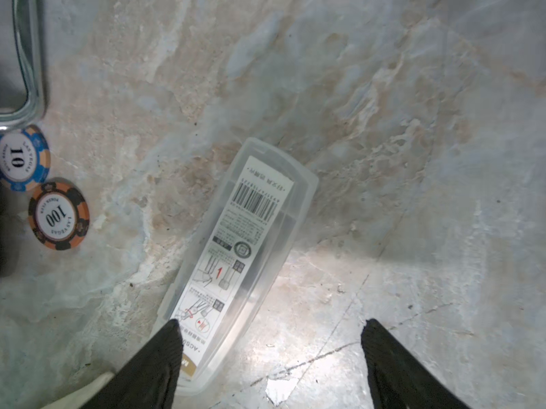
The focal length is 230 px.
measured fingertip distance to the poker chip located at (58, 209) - 5.8 inches
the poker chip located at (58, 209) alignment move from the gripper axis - left: 5.2 inches / up: 0.8 inches
